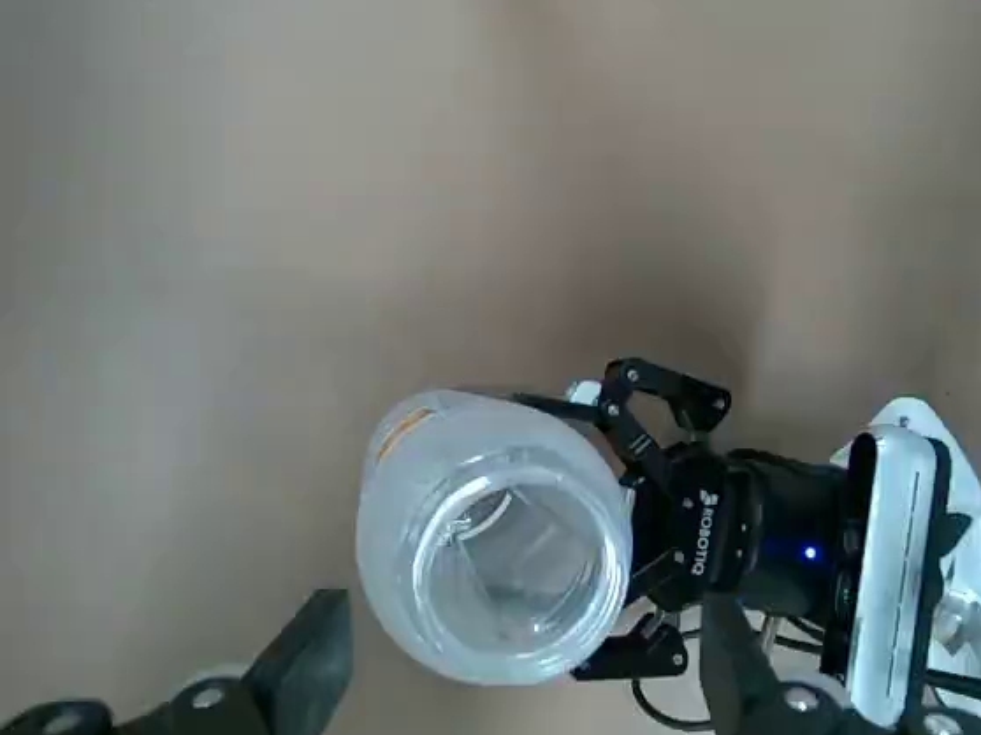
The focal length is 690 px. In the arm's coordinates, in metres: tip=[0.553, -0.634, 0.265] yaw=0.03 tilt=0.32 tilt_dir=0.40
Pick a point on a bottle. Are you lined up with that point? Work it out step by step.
Bottle: pixel (494, 537)
Spot straight below the gripper: (469, 524)
Gap right in the picture ≈ 0.010 m
Gap up in the picture ≈ -0.005 m
Picture right, in the arm's axes = (cos(yaw), sin(yaw)) = (cos(0.03), sin(0.03)) = (1.000, 0.030)
Picture up, in the arm's axes = (-sin(yaw), cos(yaw)) = (-0.030, 1.000)
Move = gap right * picture right + gap up * picture up = 0.010 * (1.000, 0.030) + (-0.005) * (-0.030, 1.000) = (0.010, -0.005) m
Goal = tip + move = (0.553, -0.634) + (0.010, -0.005) = (0.563, -0.639) m
Length of the move = sqrt(0.010^2 + (-0.005)^2) = 0.011 m
Lined up (within 0.02 m)? 0.011 < 0.02, so yes
